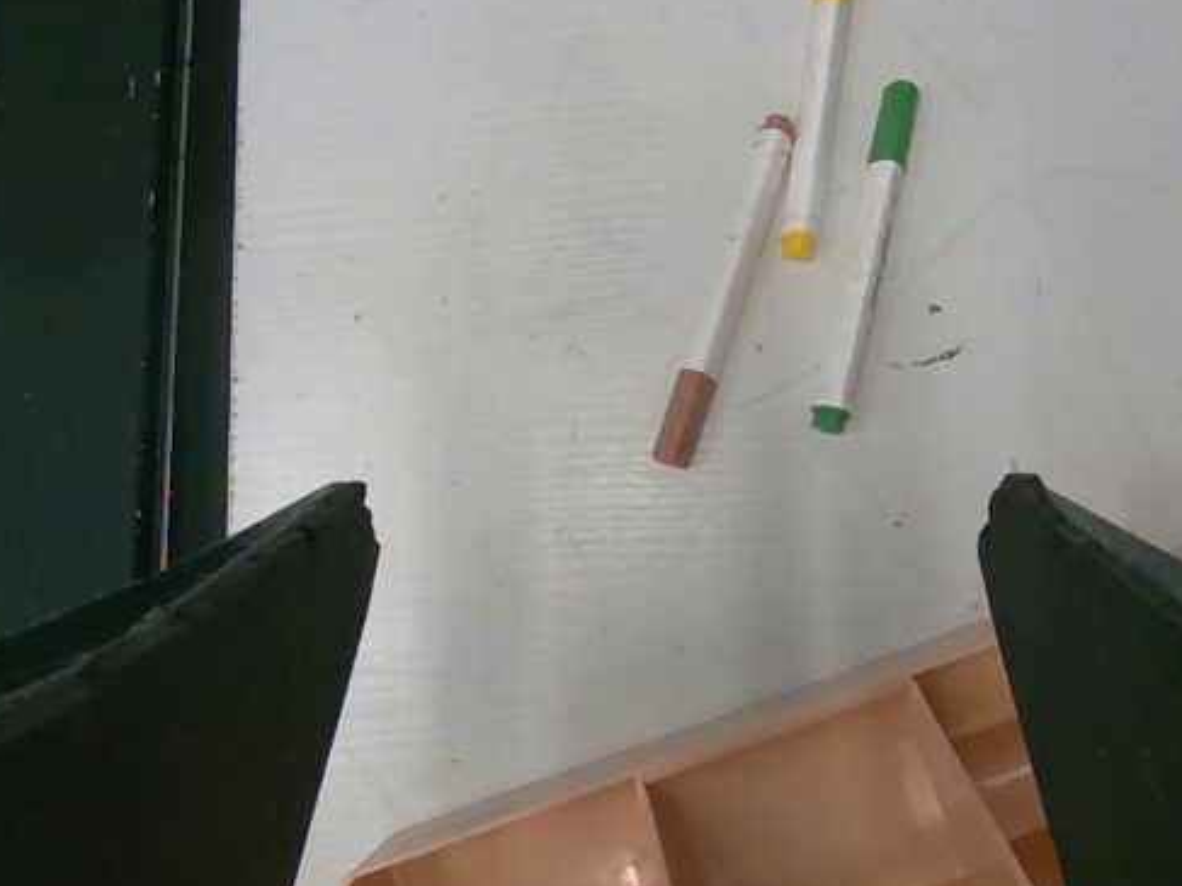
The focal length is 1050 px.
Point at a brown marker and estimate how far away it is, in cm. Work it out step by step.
Position in the image: (695, 384)
Opposite edges: (669, 465), (783, 116)
Apparent size = √((783 - 669)² + (465 - 116)²) = 367 px
Physical size ≈ 12.5 cm
Distance = focal length · physical size / apparent size = 1050 · 12.5 / 367 = 35.8 cm
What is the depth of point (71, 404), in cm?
33.8
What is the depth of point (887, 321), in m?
0.350
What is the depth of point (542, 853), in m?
0.308
